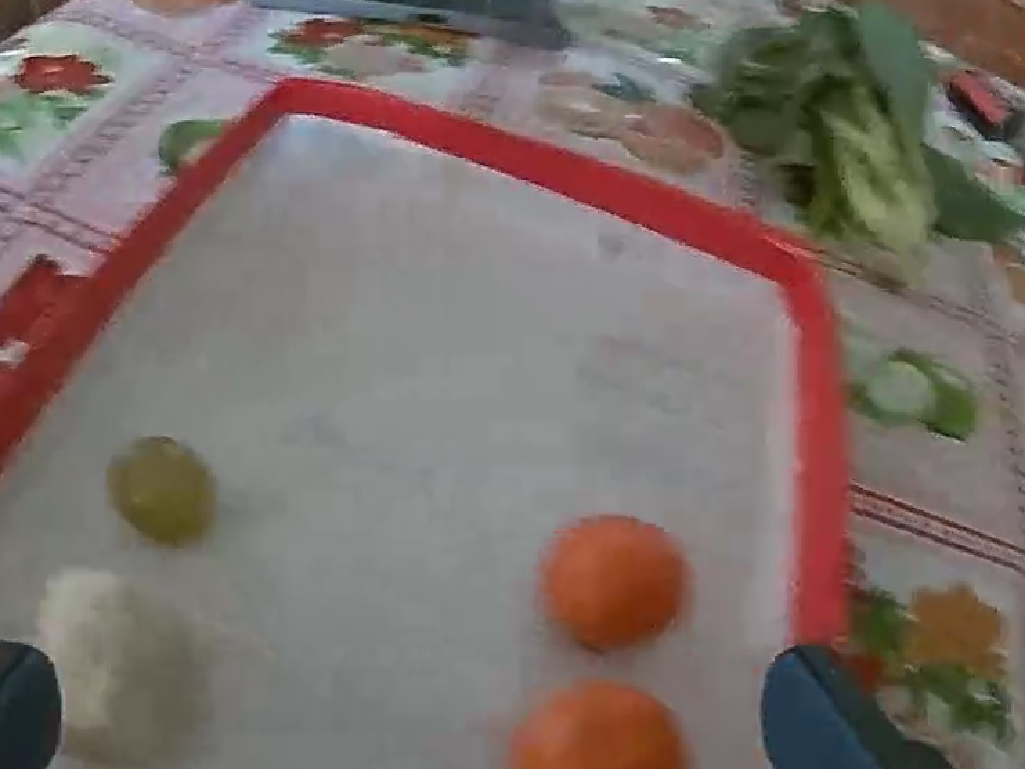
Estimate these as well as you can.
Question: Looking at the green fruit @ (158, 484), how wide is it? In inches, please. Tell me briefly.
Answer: 1 inch or so.

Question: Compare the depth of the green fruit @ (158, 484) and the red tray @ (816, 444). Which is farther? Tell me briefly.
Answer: The red tray, by depth.

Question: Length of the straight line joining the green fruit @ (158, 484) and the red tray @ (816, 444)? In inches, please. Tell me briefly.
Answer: Around 7 inches, point to point.

